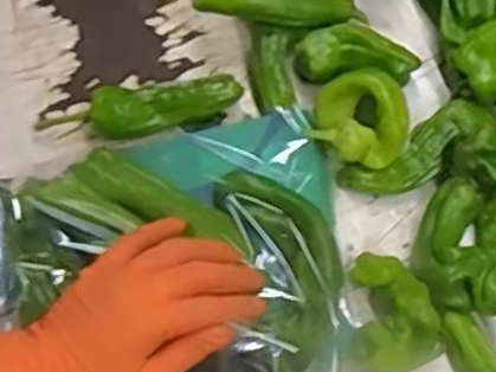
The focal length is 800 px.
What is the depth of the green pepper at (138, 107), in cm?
59.7
